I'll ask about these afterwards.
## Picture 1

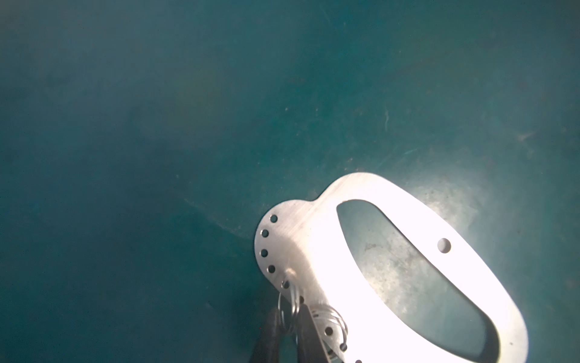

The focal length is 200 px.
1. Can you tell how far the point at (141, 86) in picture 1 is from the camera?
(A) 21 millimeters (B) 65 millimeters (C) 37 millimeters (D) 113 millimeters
D
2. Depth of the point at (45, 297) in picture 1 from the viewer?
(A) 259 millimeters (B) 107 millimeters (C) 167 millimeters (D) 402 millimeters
B
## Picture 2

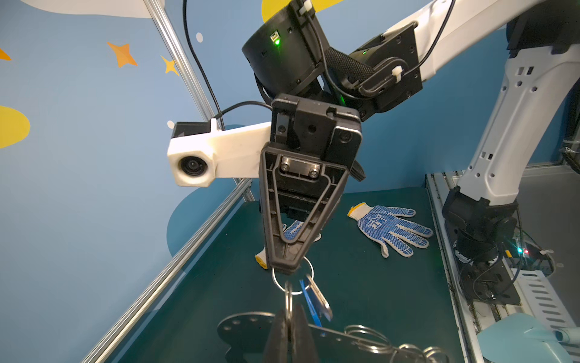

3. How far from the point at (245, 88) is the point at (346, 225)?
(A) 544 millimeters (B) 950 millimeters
A
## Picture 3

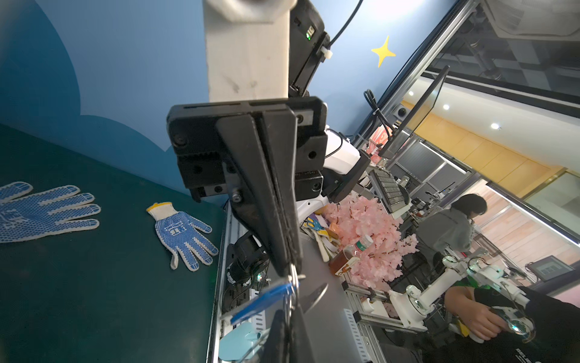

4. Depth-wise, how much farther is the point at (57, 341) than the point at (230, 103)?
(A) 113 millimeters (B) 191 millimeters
B
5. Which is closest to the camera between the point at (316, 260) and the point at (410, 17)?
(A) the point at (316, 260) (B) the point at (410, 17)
B
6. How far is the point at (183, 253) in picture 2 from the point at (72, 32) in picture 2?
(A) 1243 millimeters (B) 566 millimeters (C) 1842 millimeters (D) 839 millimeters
B
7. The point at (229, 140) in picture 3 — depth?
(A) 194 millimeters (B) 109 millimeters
B
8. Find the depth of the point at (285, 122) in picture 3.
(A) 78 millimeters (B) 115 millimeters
B
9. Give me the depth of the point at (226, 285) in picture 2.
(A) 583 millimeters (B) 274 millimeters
A
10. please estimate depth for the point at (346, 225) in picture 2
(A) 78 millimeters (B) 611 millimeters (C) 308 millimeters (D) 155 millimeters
B
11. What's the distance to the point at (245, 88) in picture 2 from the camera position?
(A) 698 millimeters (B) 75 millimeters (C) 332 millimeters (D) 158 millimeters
A
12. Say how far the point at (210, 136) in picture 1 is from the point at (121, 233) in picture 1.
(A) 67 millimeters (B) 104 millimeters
A
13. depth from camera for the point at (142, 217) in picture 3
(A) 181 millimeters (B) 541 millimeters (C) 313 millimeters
B
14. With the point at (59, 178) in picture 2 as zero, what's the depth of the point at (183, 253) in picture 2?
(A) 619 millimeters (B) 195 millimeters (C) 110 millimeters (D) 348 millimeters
B
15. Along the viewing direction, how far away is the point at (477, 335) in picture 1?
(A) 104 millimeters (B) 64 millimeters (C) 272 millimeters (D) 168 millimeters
A
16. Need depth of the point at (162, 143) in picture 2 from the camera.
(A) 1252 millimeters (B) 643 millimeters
B
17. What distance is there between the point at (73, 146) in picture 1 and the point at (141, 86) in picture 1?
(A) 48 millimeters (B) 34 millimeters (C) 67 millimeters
A
